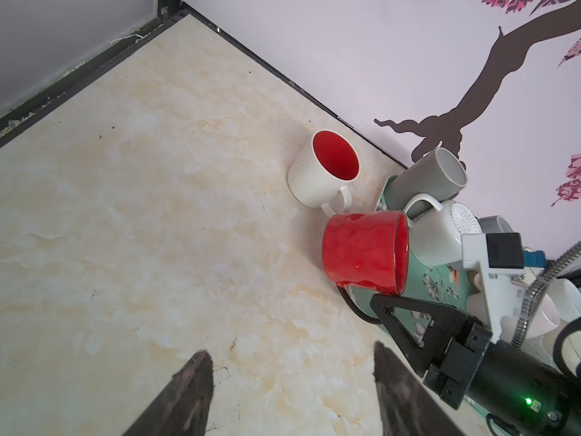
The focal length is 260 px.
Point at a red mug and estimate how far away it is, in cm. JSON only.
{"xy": [365, 240], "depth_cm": 28.4}
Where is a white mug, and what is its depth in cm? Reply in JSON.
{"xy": [334, 161], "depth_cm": 39.7}
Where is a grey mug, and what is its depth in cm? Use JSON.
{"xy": [438, 177], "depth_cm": 41.4}
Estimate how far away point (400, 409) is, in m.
0.075
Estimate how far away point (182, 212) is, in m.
0.314
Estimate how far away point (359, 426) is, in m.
0.301
